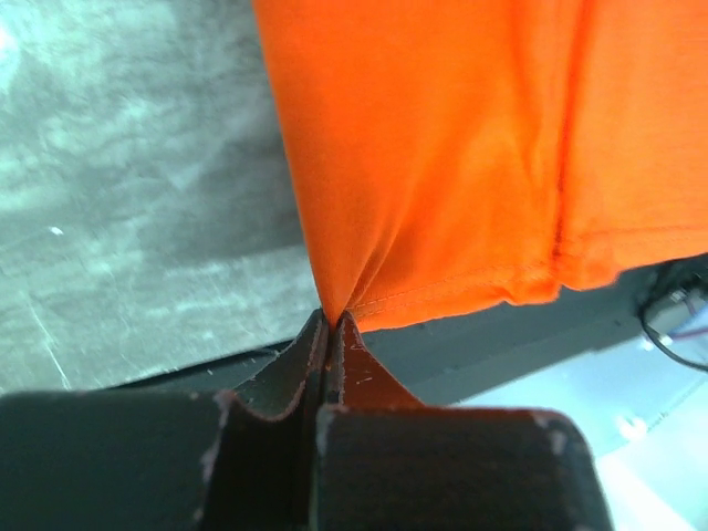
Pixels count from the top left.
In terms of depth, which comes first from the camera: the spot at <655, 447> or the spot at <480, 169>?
the spot at <480, 169>
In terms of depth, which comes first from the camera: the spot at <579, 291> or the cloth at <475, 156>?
the cloth at <475, 156>
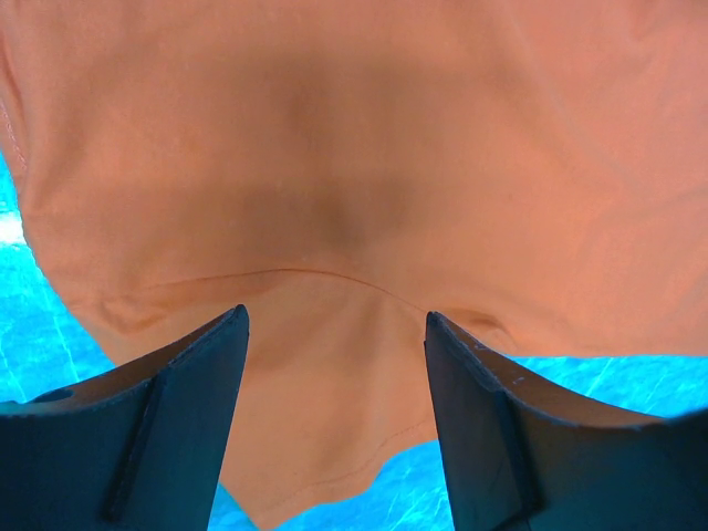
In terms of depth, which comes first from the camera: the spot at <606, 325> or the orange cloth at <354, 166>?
the orange cloth at <354, 166>
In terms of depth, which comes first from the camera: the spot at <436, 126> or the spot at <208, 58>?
the spot at <208, 58>
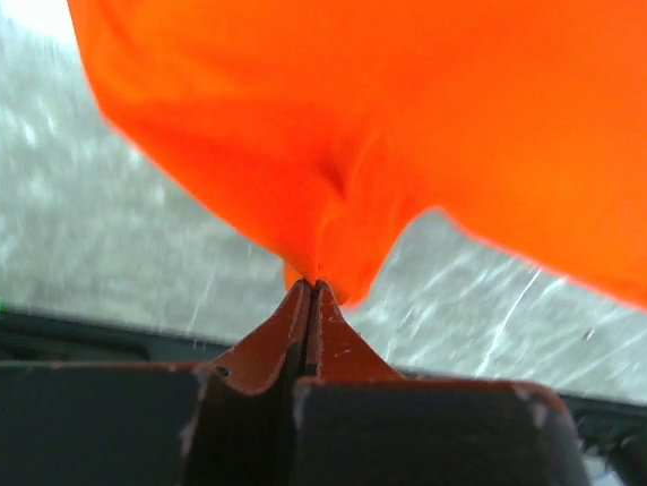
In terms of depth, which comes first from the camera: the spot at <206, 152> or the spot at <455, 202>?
the spot at <206, 152>
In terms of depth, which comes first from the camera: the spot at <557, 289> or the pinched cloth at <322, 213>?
the pinched cloth at <322, 213>
